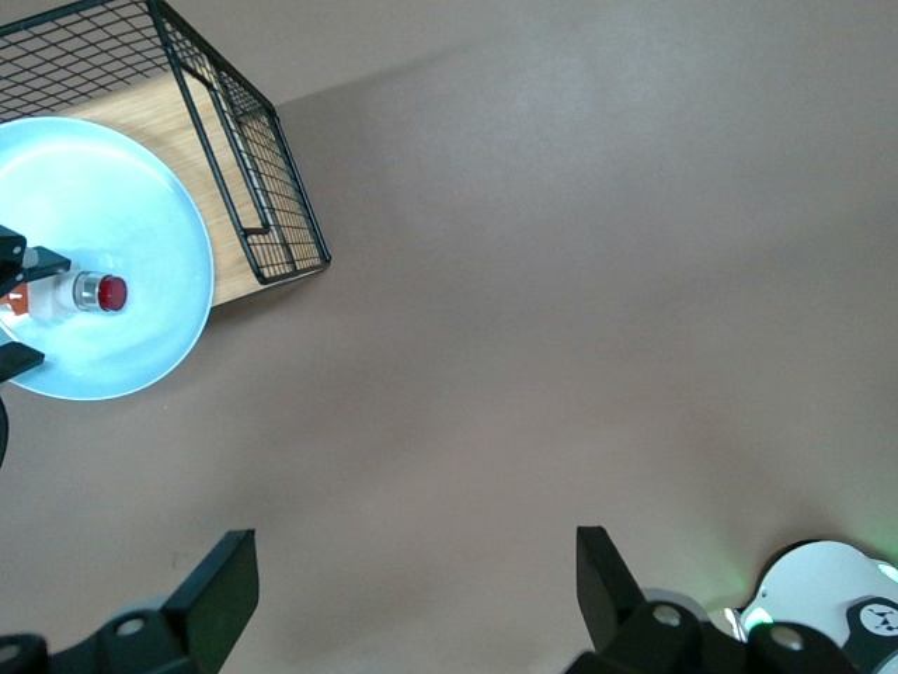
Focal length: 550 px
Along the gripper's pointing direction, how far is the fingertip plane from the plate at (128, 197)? about 0.210 m
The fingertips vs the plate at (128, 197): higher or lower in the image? lower
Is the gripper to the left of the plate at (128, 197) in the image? no
